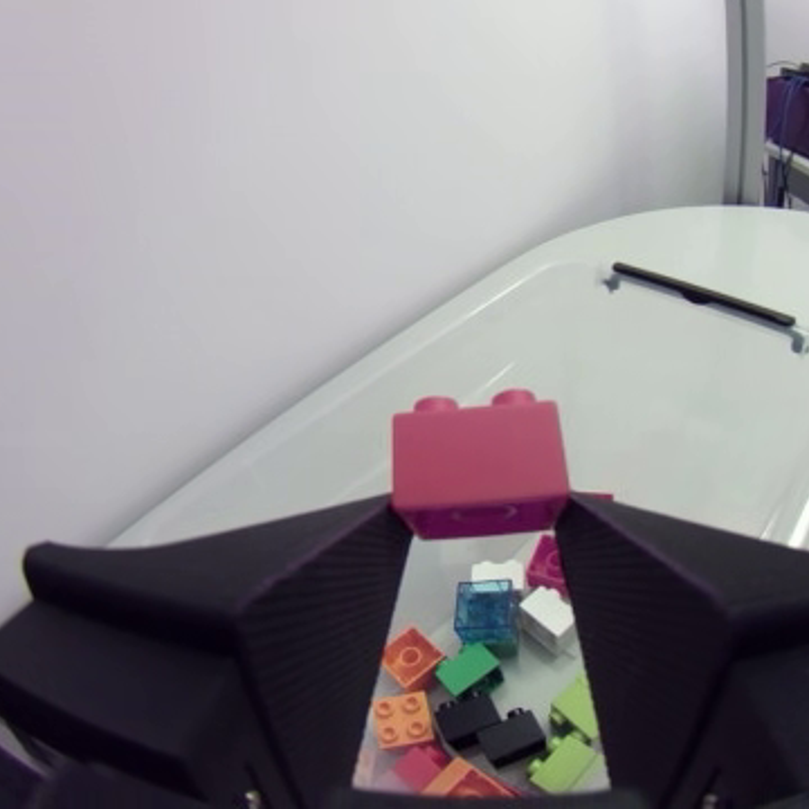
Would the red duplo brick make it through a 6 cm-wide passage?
Yep.
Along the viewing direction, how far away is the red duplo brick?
9.7 cm.
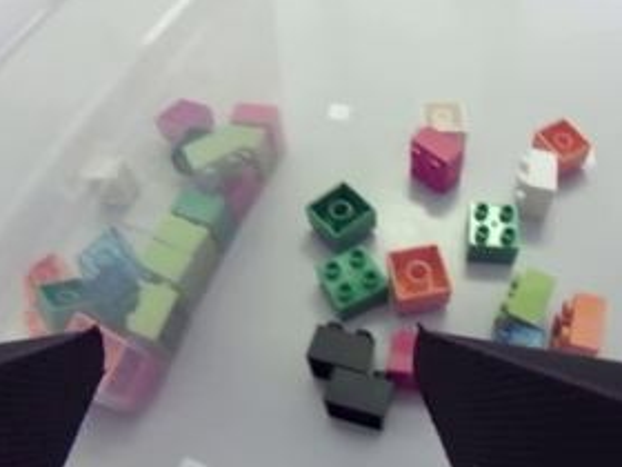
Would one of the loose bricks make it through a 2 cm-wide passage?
Nope.
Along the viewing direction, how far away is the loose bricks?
27.3 cm.
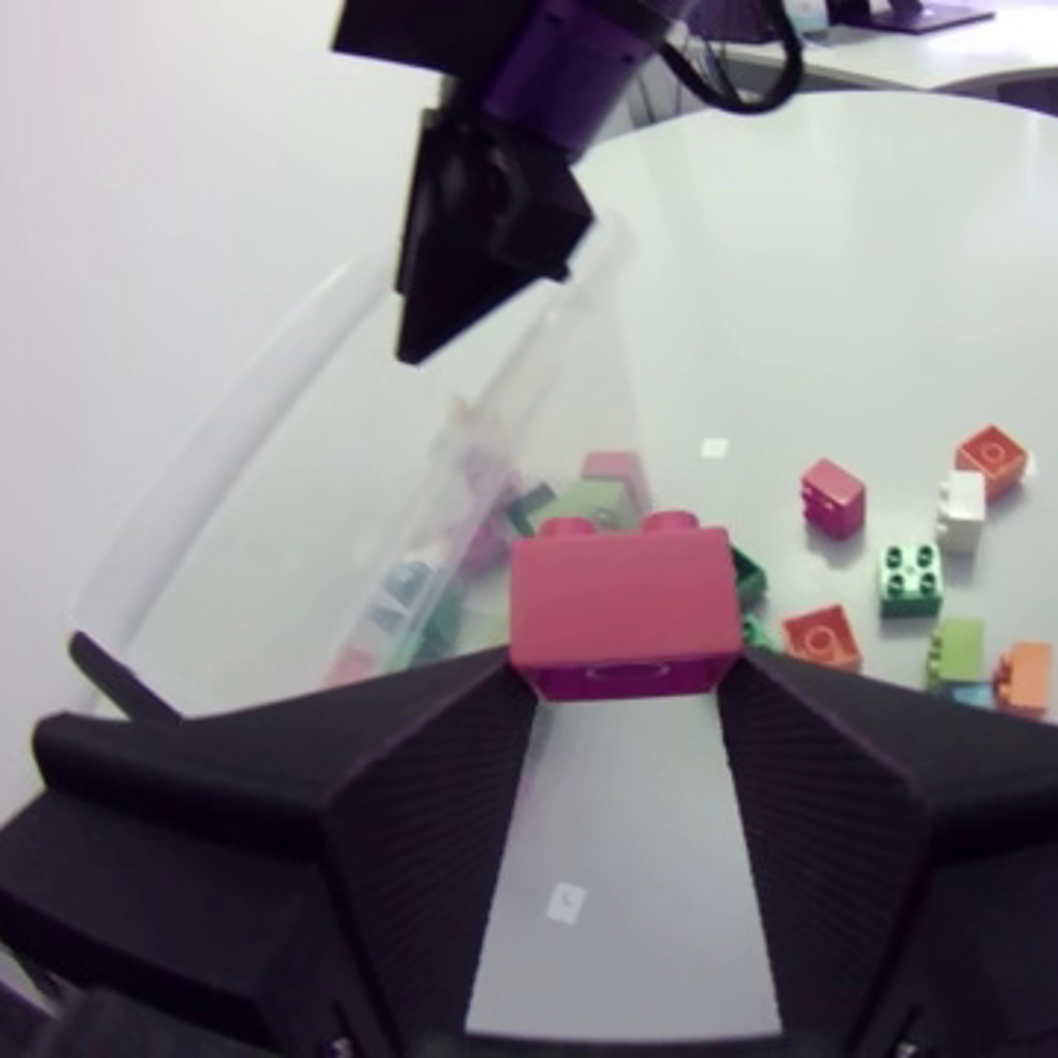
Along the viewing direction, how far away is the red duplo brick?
9.9 cm.
